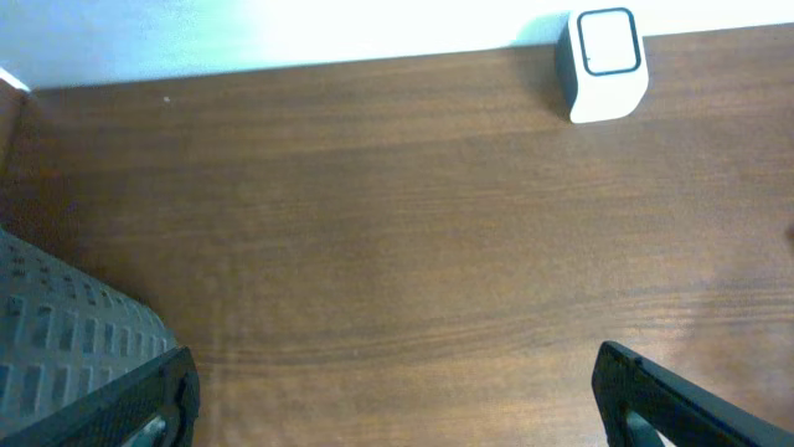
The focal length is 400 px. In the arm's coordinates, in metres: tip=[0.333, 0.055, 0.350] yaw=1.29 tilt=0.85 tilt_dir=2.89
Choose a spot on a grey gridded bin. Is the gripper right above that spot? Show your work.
Grey gridded bin: at (81, 334)
Spot straight below the gripper: (407, 385)
Gap right in the picture ≈ -0.235 m
Gap up in the picture ≈ 0.029 m
Picture right, in the arm's axes = (cos(yaw), sin(yaw)) = (cos(1.29), sin(1.29)) = (0.277, 0.961)
Picture up, in the arm's axes = (-sin(yaw), cos(yaw)) = (-0.961, 0.277)
Move = gap right × picture right + gap up × picture up = -0.235 × (0.277, 0.961) + 0.029 × (-0.961, 0.277) = (-0.093, -0.218) m
New position = tip + move = (0.333, 0.055) + (-0.093, -0.218) = (0.240, -0.163) m
Distance to move = √((-0.093)² + (-0.218)²) = 0.237 m
Lined up (within 0.02 m)? 0.237 ≥ 0.02, so no
